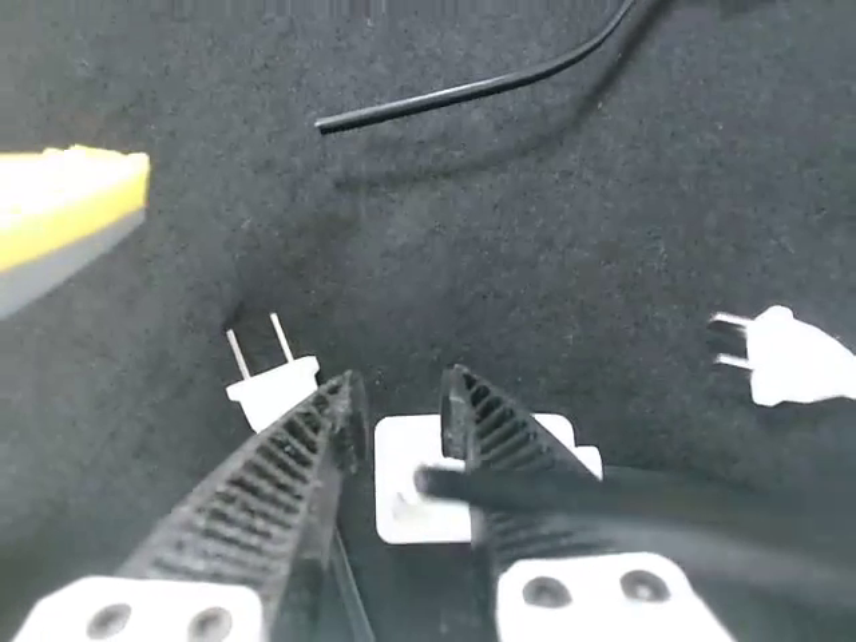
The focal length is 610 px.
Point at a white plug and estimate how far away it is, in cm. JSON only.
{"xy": [797, 364], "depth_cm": 15.2}
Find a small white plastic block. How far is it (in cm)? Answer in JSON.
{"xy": [408, 442], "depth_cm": 15.9}
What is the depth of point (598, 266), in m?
0.17
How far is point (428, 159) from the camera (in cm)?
18.1
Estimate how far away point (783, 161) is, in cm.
17.2
